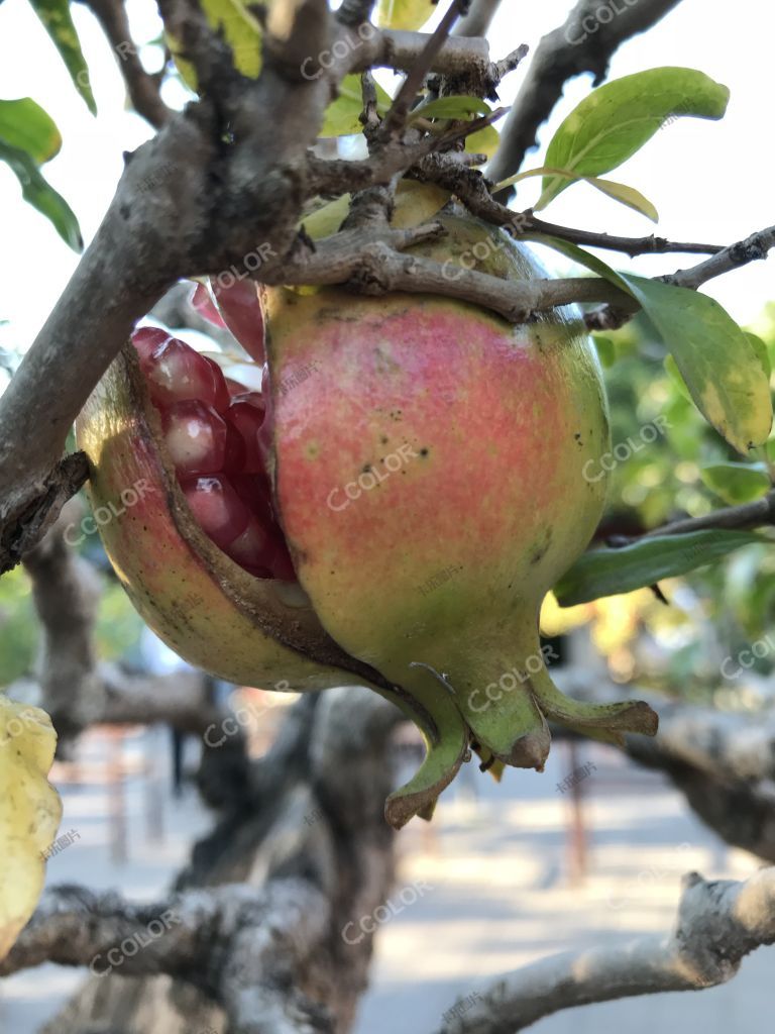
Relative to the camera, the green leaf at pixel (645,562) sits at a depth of 32.5 centimetres.
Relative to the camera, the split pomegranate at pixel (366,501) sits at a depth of 23.1 centimetres.
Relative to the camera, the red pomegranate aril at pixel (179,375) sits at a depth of 25.8 centimetres.
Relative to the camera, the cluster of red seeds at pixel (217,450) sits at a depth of 25.6 centimetres.
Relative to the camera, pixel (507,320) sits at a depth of 24.1 centimetres.
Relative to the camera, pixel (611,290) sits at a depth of 25.6 centimetres.
